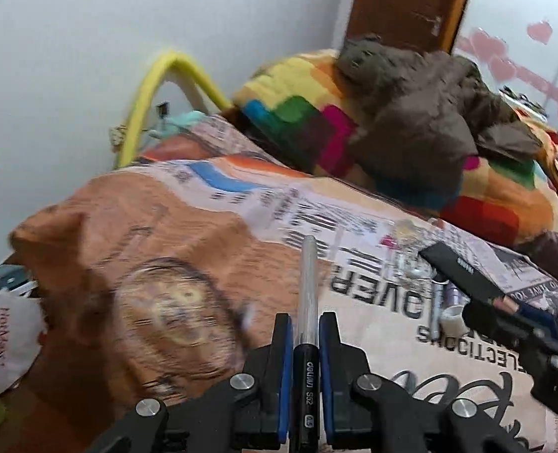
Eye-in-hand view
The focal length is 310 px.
For this image, determine the depth of the surface at column 228, row 392. (in centimetres) Round it. Answer in a sentence.
Answer:
From the viewpoint of this photo, the surface at column 228, row 392 is 7 cm away.
Which is at a greater distance from the camera, the surface at column 354, row 109 or the surface at column 162, row 80? Answer in a sentence.
Answer:
Of the surface at column 354, row 109 and the surface at column 162, row 80, the camera is farther from the surface at column 162, row 80.
Is the surface at column 143, row 26 at a shallower depth than the surface at column 467, row 408?
Answer:
nope
Report the depth value at the surface at column 361, row 120. (in centimetres) Round it. Answer in a sentence.
Answer:
Measured from the camera, the surface at column 361, row 120 is 66 cm away.
